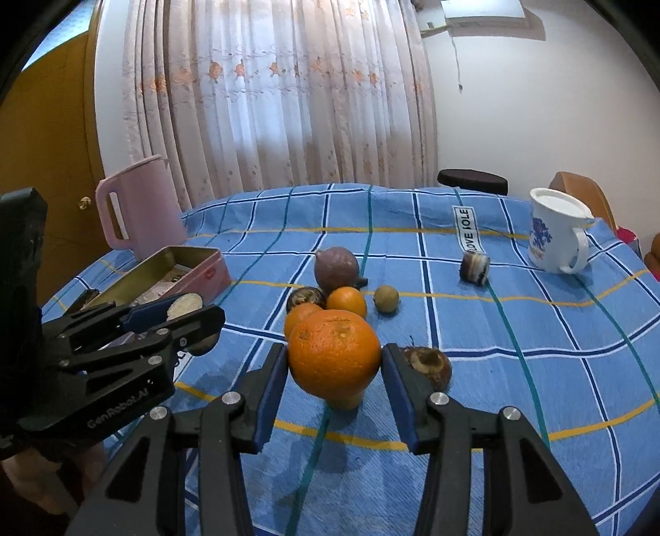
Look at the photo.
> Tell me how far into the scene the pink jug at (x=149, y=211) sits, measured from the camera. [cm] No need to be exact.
41cm
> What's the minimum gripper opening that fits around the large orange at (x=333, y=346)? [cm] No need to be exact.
4cm
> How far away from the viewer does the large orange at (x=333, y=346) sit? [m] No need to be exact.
0.10m
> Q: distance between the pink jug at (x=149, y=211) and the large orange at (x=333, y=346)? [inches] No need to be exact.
20in
